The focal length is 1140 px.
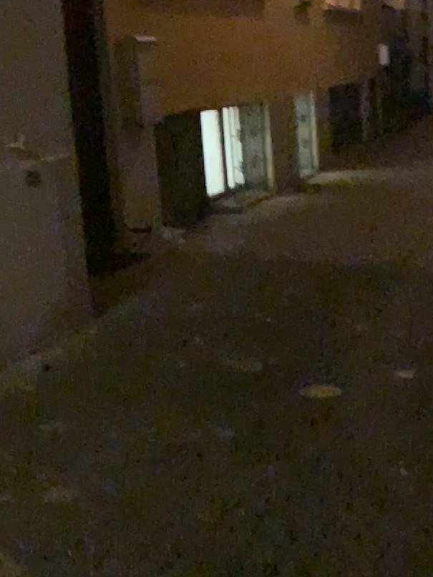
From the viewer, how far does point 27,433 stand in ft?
15.3

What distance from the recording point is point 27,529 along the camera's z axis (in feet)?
12.3

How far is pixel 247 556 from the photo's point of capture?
3.52 meters

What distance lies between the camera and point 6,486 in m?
4.11
